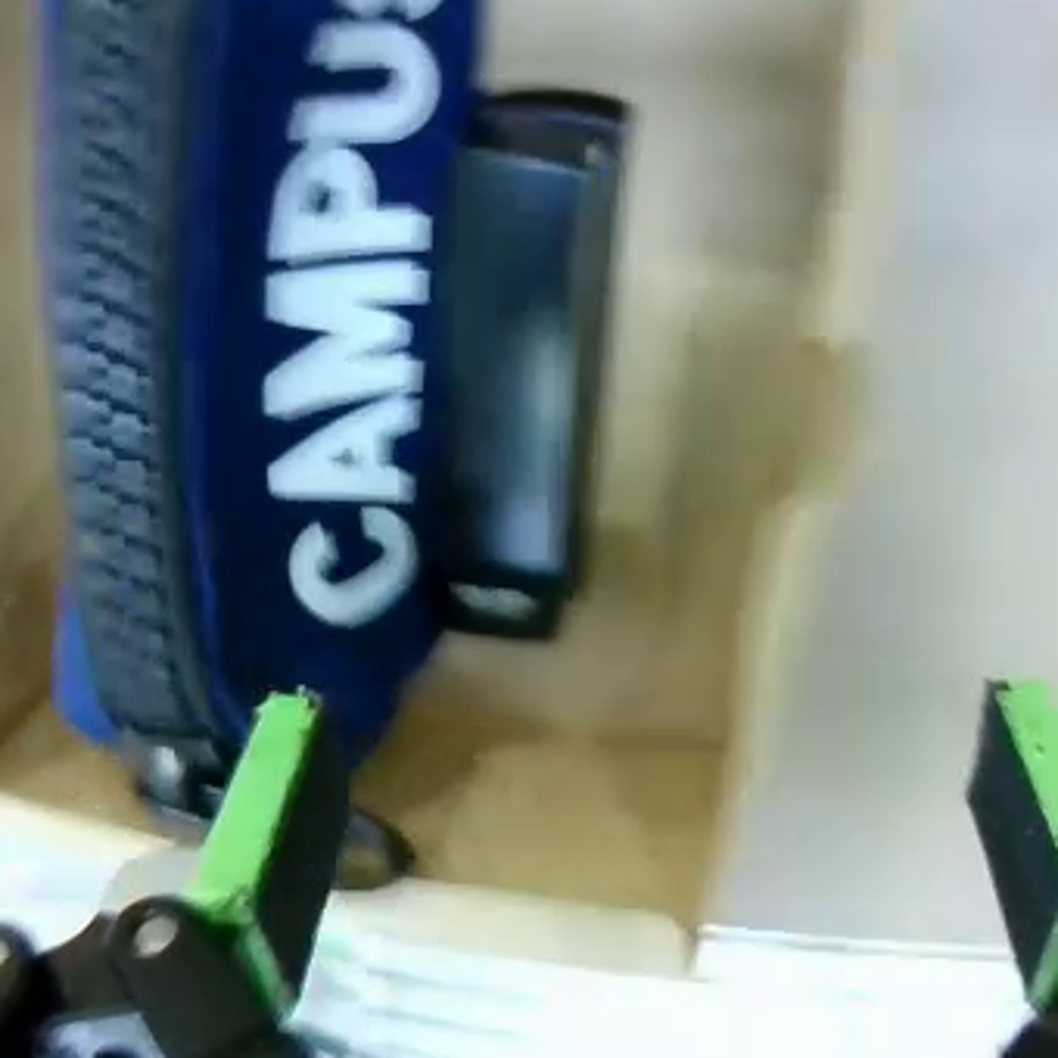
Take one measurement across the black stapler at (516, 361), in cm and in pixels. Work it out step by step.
Physical size ≈ 3.1 cm
Opposite edges: (449, 355), (604, 370)
Apparent size = √((604 − 449)² + (370 − 355)²) = 156 px
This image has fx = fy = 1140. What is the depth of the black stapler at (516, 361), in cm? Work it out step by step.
Depth = focal length × physical size / apparent size = 1140 × 3.1 / 156 = 22.7 cm
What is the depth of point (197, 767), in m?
0.191
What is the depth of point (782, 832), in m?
0.296
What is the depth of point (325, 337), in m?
0.194
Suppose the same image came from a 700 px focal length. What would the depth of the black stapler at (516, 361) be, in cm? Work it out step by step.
Depth = focal length × physical size / apparent size = 700 × 3.1 / 156 = 13.9 cm
